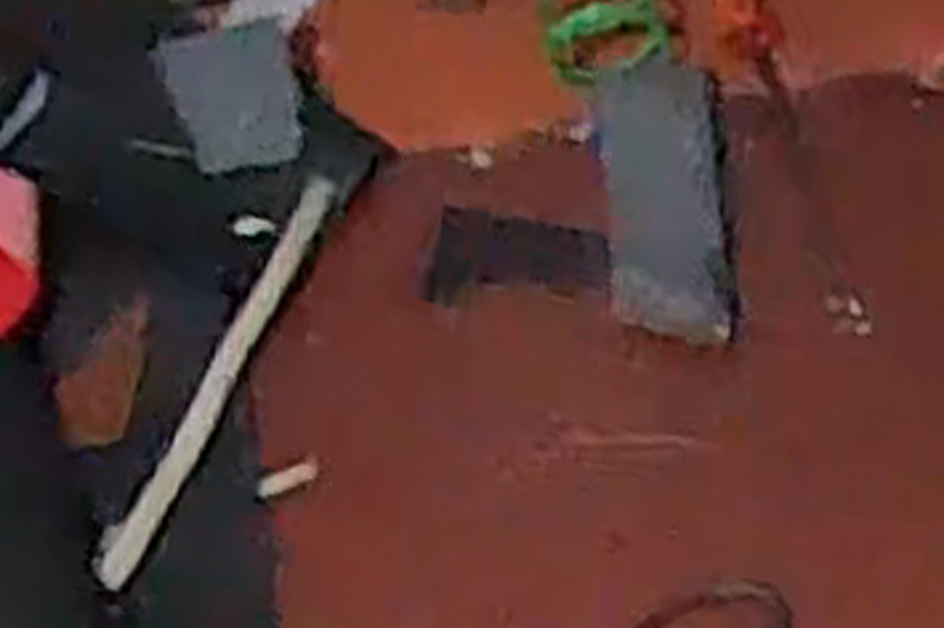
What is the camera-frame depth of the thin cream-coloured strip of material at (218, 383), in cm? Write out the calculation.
Edge pixels: (336, 180), (102, 584)
Actual size across the view ≈ 19.4 cm
Size in the image = √((336 - 102)² + (584 - 180)²) = 467 px
Focal length ≈ 1940 px
Distance = focal length · actual size / size in the image = 1940 · 19.4 / 467 = 80.6 cm
